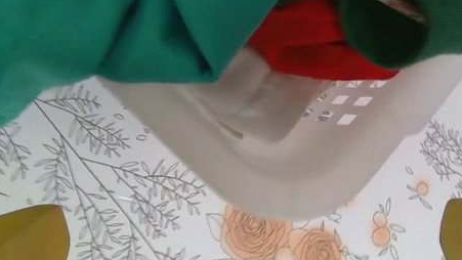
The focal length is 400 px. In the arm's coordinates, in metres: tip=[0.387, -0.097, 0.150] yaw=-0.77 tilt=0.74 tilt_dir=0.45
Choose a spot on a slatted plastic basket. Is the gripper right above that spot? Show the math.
Slatted plastic basket: pixel (304, 155)
Going straight down, the gripper lands at: (226, 208)
Offset right in the picture ≈ 0.030 m
Offset up in the picture ≈ 0.017 m
Picture right, in the arm's axes = (cos(yaw), sin(yaw)) = (cos(-0.77), sin(-0.77)) = (0.718, -0.696)
Picture up, in the arm's axes = (-sin(yaw), cos(yaw)) = (0.696, 0.718)
Move = offset right × picture right + offset up × picture up = 0.030 × (0.718, -0.696) + 0.017 × (0.696, 0.718) = (0.033, -0.009) m
Target = tip + move = (0.387, -0.097) + (0.033, -0.009) = (0.420, -0.106) m
Length of the move = √(0.033² + (-0.009)²) = 0.034 m
Lined up (within 0.02 m)? 0.034 ≥ 0.02, so no
